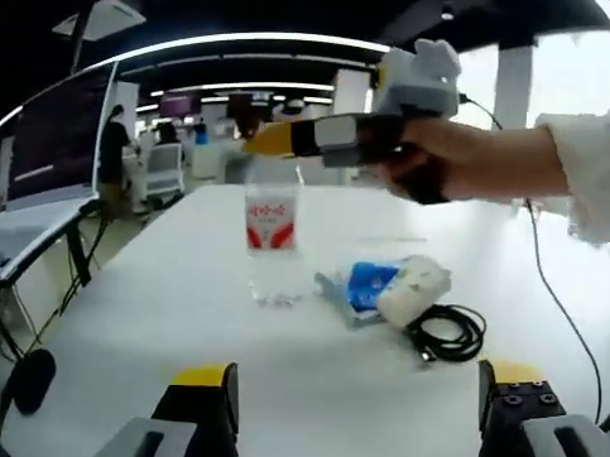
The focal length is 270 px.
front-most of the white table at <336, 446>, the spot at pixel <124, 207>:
The white table at <336, 446>.
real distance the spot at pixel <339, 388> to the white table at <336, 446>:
68 millimetres.
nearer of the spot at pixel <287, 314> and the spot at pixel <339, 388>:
The spot at pixel <339, 388>.
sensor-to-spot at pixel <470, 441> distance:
149 millimetres.
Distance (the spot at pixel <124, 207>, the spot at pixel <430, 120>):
3861 millimetres.
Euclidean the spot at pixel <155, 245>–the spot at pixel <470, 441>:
638 millimetres.
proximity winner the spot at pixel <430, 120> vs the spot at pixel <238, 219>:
The spot at pixel <430, 120>.
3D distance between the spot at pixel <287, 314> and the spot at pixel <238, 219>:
424 millimetres.
